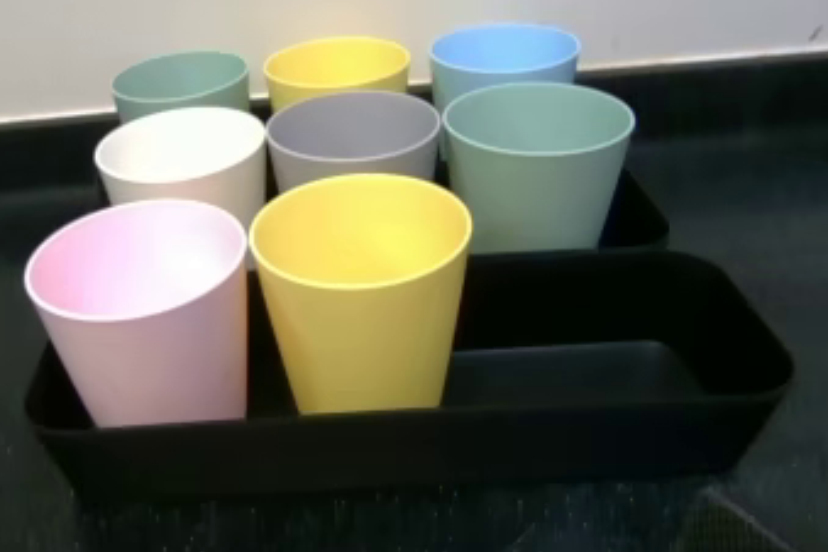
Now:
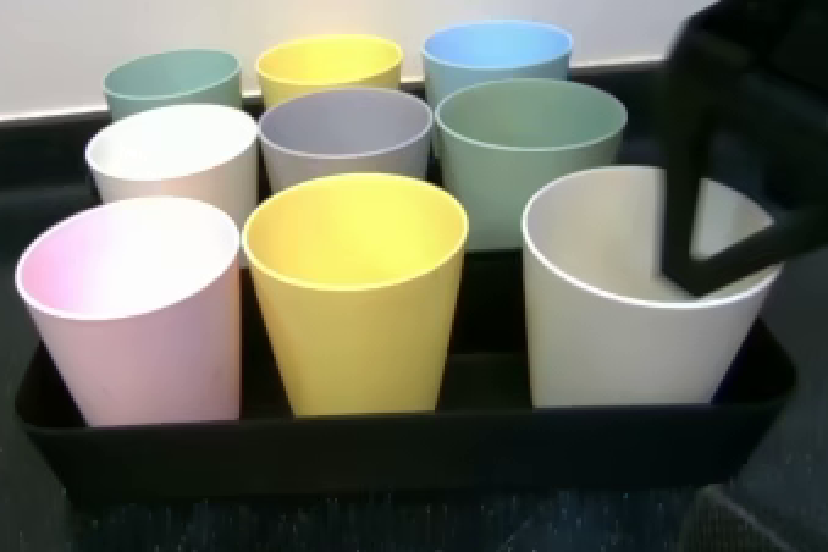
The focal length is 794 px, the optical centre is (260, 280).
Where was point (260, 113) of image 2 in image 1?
[268, 116]
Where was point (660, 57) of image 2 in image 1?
[671, 60]
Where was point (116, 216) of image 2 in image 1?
[123, 218]
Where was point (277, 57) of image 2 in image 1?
[285, 60]
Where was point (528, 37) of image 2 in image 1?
[536, 41]
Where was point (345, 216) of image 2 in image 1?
[353, 218]
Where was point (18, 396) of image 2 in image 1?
[27, 397]
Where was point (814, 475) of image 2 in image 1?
[821, 478]
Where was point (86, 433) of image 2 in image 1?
[94, 434]
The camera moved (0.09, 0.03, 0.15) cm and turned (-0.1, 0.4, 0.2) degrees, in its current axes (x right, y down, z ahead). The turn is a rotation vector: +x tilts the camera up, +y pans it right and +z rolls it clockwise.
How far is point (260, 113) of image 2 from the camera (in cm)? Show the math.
Match in image 1: (268, 116)
Lens distortion: small
With the camera's turn undone = (268, 116) rotated by (0.1, -0.4, -0.2) degrees = (262, 115)
Parallax in x = 262 − 260 = 2 px, too small to triangulate
Depth by eye ≈ 47.4 cm
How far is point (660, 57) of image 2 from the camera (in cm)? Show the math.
Match in image 1: (671, 60)
Lens distortion: small
With the camera's turn undone = (671, 60) rotated by (0.1, -0.4, -0.2) degrees = (663, 58)
Parallax in x = 663 − 660 = 3 px, too small to triangulate
Depth by eye ≈ 45.6 cm
